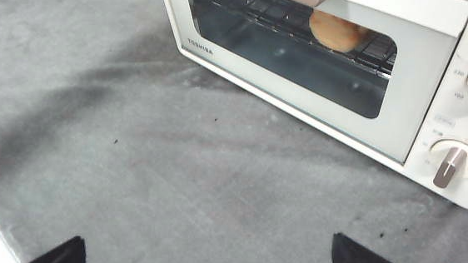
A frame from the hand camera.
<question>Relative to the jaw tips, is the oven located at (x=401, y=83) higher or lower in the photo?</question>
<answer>In the photo, the oven located at (x=401, y=83) appears higher than the jaw tips.</answer>
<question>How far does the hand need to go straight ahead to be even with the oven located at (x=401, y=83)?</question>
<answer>About 173 millimetres, forward only.</answer>
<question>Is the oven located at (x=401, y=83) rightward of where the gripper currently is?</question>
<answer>yep</answer>
